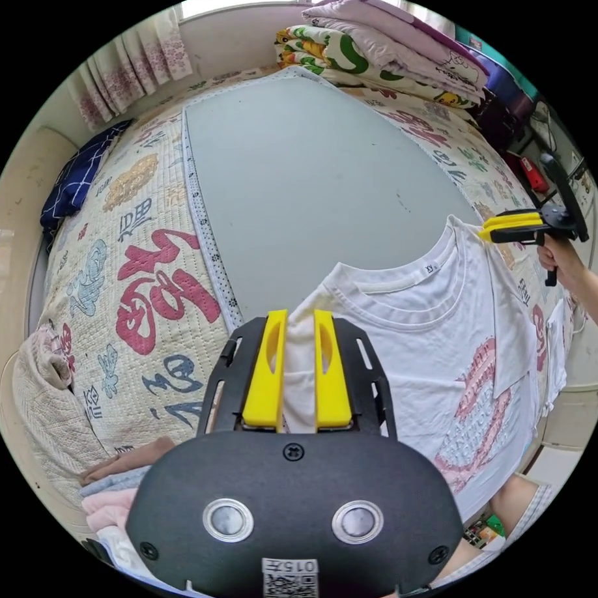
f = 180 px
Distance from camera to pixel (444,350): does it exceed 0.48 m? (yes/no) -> No.
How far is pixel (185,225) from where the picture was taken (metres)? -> Approx. 0.259 m.
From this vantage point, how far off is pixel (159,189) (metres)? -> Approx. 0.281 m.
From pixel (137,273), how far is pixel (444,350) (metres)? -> Approx. 0.503 m.
